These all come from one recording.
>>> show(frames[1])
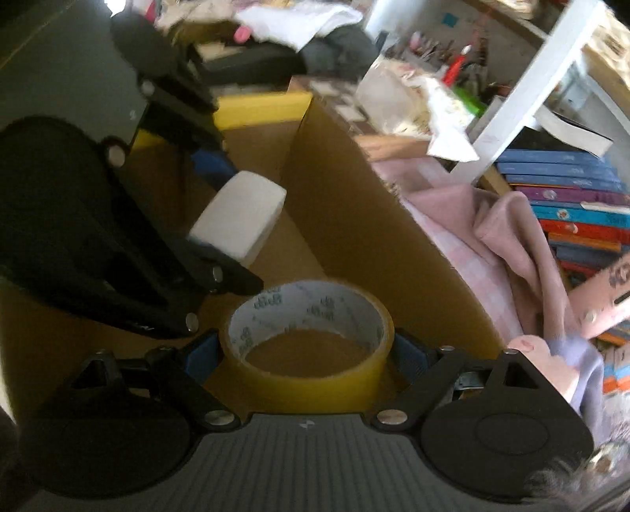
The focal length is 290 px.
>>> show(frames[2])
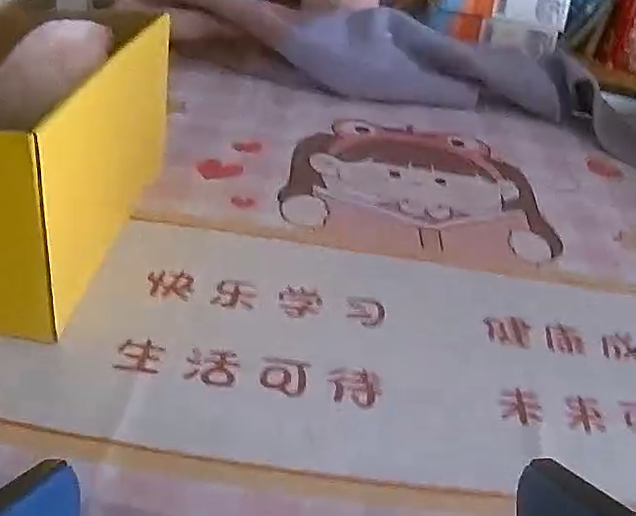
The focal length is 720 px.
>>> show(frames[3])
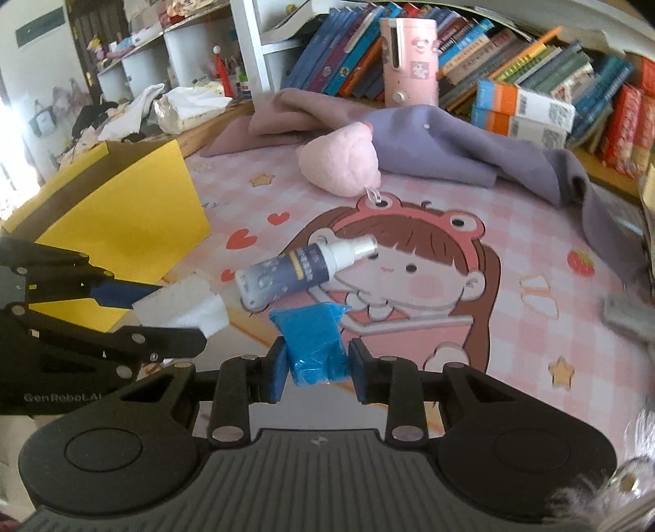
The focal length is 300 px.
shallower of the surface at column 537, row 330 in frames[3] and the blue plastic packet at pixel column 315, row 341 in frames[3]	the blue plastic packet at pixel column 315, row 341 in frames[3]
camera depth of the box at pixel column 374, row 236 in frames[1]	7.5 in
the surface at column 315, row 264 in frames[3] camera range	9.3 in
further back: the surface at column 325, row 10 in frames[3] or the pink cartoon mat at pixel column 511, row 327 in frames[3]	the surface at column 325, row 10 in frames[3]
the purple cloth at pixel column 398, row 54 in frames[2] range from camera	26.9 in
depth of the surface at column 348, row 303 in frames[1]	6.1 in
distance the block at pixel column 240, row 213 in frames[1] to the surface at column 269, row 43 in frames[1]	18.8 in
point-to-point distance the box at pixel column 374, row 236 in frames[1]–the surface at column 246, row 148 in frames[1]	4.5 in
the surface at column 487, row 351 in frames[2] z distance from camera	15.8 in
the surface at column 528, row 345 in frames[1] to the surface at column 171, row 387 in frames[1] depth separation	6.5 in
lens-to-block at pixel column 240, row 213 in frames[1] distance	5.5 in
